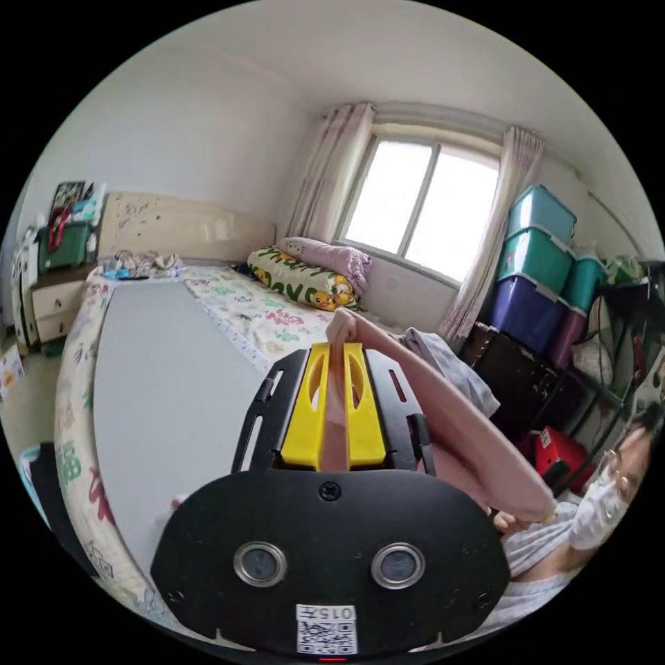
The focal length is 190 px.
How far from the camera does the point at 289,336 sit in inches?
37.22

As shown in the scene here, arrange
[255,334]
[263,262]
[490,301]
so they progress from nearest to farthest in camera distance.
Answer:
1. [255,334]
2. [490,301]
3. [263,262]

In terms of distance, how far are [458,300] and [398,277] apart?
2.141 feet

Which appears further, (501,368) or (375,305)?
(375,305)

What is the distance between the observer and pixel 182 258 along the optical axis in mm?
1618

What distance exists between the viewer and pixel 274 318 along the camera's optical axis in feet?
3.551

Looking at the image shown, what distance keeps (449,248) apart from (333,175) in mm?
1609

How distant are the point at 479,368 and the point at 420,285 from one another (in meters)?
1.049

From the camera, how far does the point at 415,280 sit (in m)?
1.813

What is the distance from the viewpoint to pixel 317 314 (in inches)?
56.68

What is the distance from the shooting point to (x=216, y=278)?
148.3cm

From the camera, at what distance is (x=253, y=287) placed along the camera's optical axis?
1.550 m

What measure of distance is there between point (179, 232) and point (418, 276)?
256.0 centimetres

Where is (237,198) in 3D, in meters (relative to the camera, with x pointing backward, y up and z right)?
(-1.857, 1.741, -1.194)

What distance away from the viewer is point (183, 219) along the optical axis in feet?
4.731

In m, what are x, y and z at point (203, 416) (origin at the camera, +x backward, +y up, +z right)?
(-0.379, -0.185, -0.312)

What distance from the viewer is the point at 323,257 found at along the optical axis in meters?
1.674

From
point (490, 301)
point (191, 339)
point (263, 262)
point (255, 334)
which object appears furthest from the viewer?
point (263, 262)

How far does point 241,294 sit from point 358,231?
68.27 inches

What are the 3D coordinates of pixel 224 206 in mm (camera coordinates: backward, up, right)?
(-1783, 1581, -1310)

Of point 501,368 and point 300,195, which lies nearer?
point 501,368

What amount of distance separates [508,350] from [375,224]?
2007 mm

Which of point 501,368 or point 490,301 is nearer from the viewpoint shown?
point 501,368
